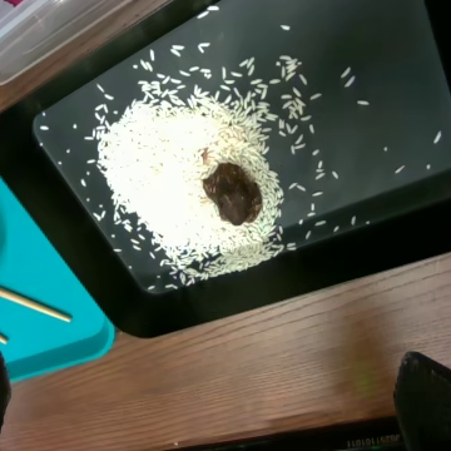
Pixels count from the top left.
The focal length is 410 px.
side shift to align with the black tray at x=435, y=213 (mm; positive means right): 146
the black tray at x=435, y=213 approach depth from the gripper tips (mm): 162
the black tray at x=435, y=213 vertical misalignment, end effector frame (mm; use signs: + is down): 28
